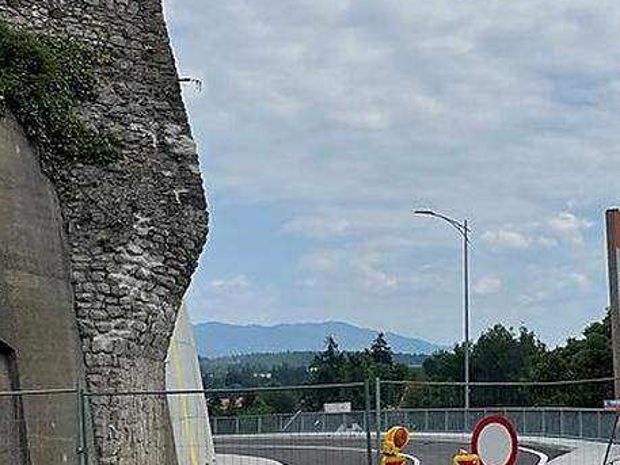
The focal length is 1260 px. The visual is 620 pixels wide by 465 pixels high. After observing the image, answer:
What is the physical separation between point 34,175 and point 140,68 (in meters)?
3.80

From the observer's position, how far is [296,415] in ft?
52.4

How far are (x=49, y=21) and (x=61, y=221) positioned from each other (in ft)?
13.2

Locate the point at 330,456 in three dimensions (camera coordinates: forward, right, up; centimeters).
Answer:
(1619, 28, -280)

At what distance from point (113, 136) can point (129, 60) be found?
184 centimetres

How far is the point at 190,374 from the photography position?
33.0m

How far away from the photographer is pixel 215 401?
20356 mm

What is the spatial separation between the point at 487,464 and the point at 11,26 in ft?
50.3

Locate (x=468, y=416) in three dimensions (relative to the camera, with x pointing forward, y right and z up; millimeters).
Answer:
(22866, 2863, -3334)

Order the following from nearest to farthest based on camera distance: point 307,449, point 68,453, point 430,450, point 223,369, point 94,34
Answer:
point 307,449 → point 68,453 → point 94,34 → point 430,450 → point 223,369

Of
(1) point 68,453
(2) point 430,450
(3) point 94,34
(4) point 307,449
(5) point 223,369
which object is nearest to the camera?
(4) point 307,449

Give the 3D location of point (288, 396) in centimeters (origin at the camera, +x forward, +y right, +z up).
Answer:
(1546, -24, -196)

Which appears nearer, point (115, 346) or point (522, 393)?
point (115, 346)

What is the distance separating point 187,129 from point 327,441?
1134cm

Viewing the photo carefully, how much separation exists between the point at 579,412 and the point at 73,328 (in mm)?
16285

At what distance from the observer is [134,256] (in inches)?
960

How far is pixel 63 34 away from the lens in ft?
81.5

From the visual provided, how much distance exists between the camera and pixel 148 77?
84.6 feet

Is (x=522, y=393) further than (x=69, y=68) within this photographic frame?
Yes

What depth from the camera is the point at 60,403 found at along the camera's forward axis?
21.5m

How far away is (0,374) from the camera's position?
20706 mm

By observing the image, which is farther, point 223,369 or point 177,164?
point 223,369

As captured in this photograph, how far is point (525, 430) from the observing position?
38.9 meters
